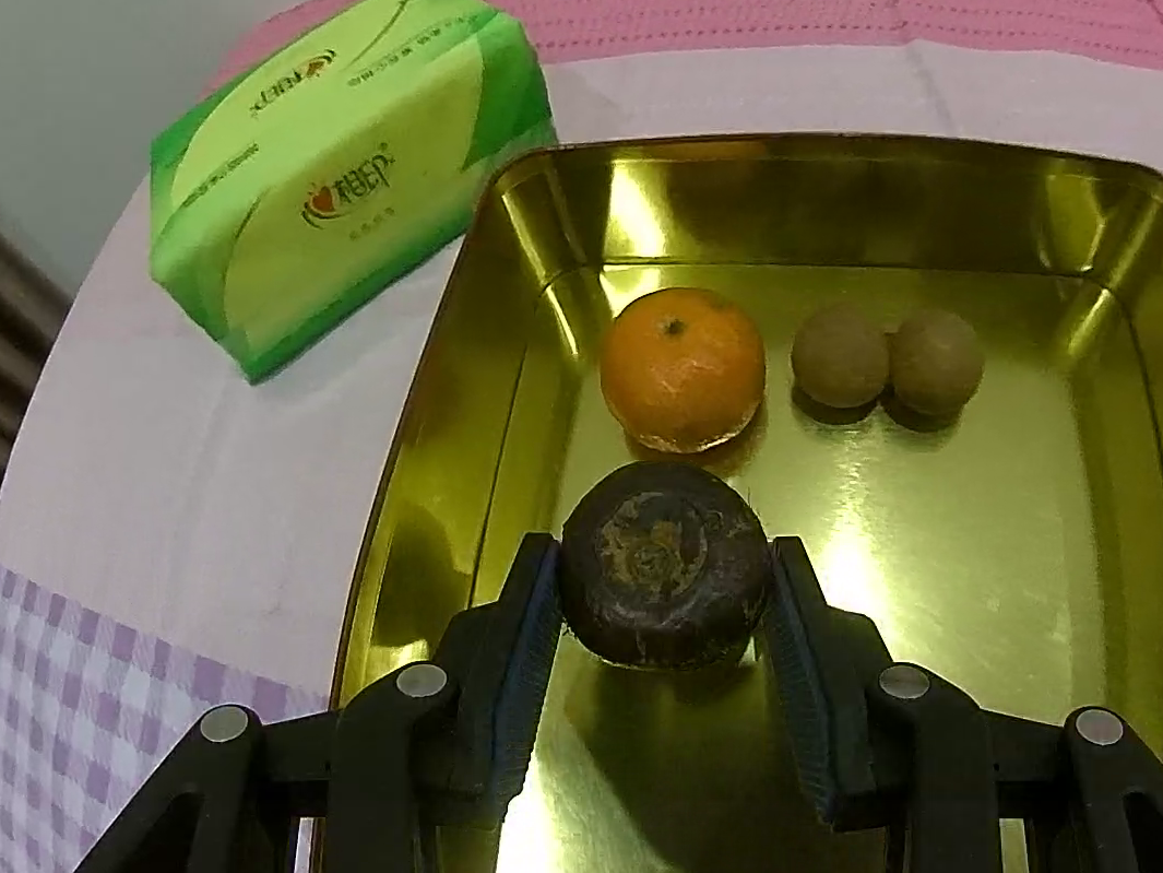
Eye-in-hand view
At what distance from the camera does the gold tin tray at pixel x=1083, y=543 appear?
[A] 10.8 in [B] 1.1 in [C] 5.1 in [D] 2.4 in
[C] 5.1 in
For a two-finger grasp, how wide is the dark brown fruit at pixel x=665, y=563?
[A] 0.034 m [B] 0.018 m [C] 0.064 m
[A] 0.034 m
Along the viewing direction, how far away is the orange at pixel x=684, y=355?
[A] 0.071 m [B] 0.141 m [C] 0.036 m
[B] 0.141 m
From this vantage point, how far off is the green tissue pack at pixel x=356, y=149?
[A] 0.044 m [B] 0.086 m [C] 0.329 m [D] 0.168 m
[D] 0.168 m
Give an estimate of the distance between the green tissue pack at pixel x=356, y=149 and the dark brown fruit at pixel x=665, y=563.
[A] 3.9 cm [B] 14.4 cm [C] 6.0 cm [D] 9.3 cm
[B] 14.4 cm
